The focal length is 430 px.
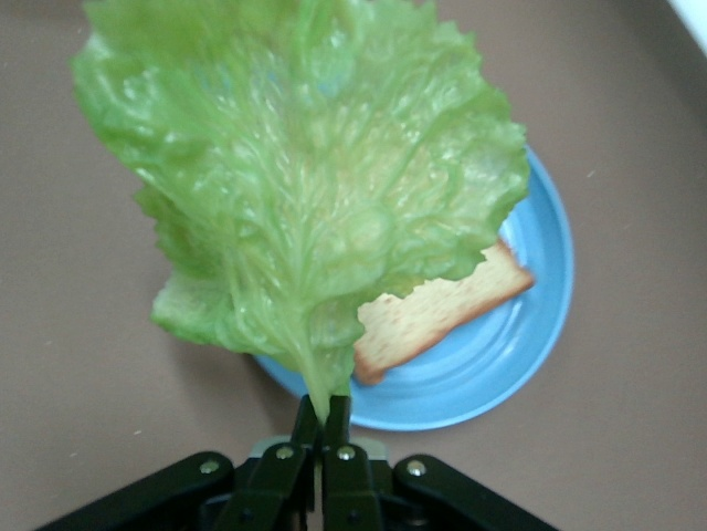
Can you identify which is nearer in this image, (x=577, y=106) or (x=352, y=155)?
(x=352, y=155)

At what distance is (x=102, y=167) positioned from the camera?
245mm

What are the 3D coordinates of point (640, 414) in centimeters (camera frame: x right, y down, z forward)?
(17.3, 8.9, 25.8)

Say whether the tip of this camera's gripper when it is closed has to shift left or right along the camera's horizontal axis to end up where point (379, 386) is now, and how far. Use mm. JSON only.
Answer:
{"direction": "right", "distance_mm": 23}

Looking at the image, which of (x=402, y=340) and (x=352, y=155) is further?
(x=402, y=340)

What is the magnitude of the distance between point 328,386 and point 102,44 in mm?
118

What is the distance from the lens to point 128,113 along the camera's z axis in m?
0.111

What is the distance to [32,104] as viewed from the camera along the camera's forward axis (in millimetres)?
248

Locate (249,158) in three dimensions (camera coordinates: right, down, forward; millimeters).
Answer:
(-31, -31, 122)

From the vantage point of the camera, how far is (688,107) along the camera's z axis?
13.03 inches

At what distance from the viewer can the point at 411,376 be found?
229 mm

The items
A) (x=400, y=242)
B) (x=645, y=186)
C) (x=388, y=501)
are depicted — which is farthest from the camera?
(x=645, y=186)

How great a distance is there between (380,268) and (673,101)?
0.340 meters

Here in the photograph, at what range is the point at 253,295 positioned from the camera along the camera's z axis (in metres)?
0.127

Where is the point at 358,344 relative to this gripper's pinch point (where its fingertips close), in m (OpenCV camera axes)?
(0.012, -0.021, 0.053)

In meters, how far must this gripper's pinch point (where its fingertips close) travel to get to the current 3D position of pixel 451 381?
0.092

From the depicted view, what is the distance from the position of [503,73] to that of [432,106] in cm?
21.9

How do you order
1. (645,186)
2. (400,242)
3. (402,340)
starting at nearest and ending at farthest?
(400,242) < (402,340) < (645,186)

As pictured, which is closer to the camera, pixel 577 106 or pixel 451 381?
pixel 451 381

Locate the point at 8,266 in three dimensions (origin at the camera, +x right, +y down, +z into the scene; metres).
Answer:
(-0.183, -0.001, 0.223)

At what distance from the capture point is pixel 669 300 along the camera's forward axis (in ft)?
0.927

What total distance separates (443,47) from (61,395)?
0.232 metres

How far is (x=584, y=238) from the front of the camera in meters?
0.284

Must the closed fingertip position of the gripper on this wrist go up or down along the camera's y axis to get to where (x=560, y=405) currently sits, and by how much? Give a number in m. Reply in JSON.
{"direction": "down", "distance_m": 0.022}

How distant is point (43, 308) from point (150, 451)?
0.093 m

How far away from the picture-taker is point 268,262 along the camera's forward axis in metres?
0.124

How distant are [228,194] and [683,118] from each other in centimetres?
36.7
